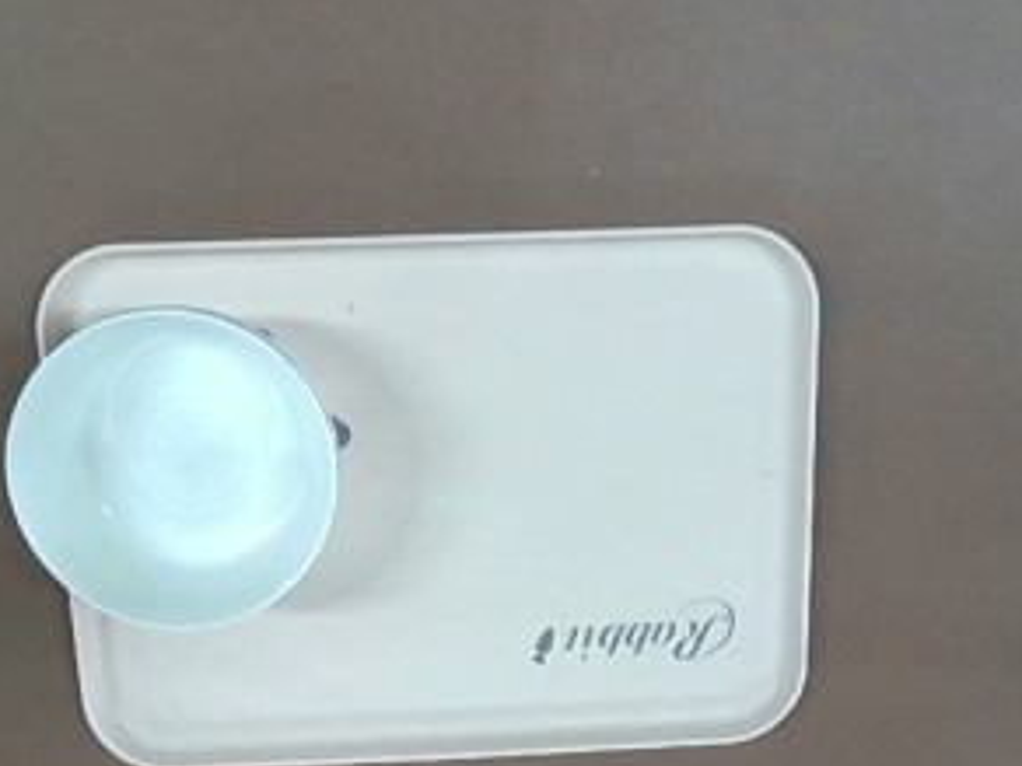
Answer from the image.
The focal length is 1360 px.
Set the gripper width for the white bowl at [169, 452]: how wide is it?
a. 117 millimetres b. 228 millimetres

a.

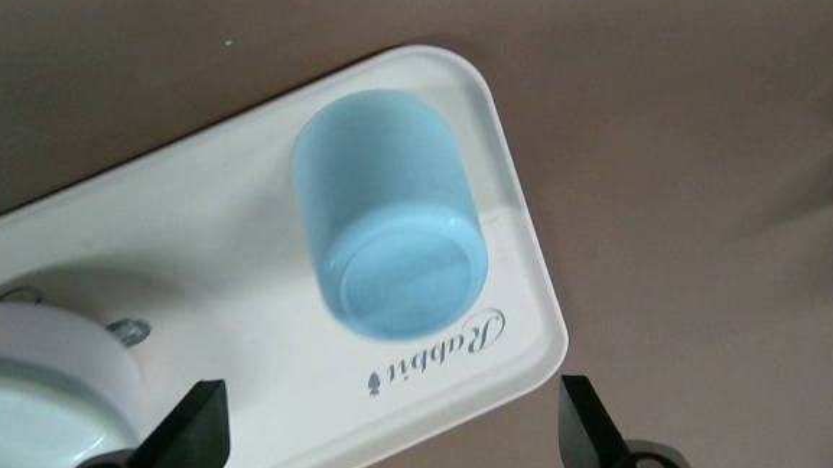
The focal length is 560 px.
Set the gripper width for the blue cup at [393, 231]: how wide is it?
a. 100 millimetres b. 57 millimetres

b.

